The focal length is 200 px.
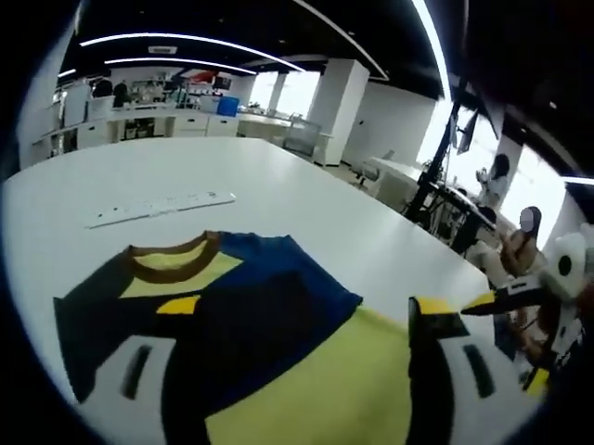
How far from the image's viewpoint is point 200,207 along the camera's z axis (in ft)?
1.009

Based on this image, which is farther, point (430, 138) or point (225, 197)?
point (430, 138)

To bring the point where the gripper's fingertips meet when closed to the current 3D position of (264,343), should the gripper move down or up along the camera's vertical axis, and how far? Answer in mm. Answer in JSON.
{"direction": "down", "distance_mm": 62}

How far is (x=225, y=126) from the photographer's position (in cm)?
200.2

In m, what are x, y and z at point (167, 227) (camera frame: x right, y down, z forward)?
(-0.204, 0.014, 0.238)

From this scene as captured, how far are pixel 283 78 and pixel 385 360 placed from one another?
701.7cm

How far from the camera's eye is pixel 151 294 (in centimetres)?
14.1

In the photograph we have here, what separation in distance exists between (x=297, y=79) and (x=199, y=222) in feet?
20.748

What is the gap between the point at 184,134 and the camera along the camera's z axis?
1.703m

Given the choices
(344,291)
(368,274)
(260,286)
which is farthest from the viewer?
(368,274)

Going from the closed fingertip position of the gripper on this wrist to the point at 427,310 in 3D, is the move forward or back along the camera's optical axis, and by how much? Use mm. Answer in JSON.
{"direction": "back", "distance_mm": 48}

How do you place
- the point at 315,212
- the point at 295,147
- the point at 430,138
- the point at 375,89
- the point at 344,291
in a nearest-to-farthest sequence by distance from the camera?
1. the point at 344,291
2. the point at 315,212
3. the point at 295,147
4. the point at 430,138
5. the point at 375,89

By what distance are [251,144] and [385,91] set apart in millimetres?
4869

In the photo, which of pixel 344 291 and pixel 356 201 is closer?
pixel 344 291

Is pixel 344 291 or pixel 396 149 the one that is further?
pixel 396 149

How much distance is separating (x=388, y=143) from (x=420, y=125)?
967mm

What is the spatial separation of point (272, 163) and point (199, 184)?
0.313 meters

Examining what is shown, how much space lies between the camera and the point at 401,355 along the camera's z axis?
162 millimetres

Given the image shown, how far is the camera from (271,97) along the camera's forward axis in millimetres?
5540

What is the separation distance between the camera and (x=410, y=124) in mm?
3810

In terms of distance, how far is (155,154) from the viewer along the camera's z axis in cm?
45.8

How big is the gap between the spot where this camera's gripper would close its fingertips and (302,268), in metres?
0.122

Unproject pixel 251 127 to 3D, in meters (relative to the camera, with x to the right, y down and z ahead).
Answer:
(-0.815, -1.381, 2.693)

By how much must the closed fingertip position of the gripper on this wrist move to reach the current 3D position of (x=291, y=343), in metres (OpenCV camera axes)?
(-0.010, 0.066, 0.030)

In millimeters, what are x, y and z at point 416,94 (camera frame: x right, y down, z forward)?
(2708, -3033, 3525)

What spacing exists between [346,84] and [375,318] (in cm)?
451.5

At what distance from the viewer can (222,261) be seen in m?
0.215
